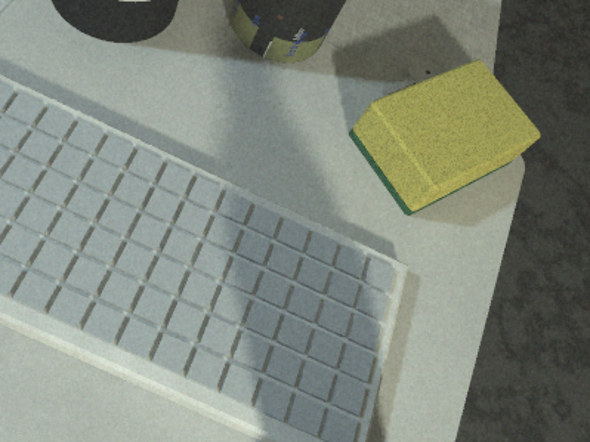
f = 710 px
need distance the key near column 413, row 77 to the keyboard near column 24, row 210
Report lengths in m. 0.301 m
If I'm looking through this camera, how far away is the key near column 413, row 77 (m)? 0.531 m
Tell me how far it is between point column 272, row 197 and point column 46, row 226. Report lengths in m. 0.141 m
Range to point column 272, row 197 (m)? 0.445 m
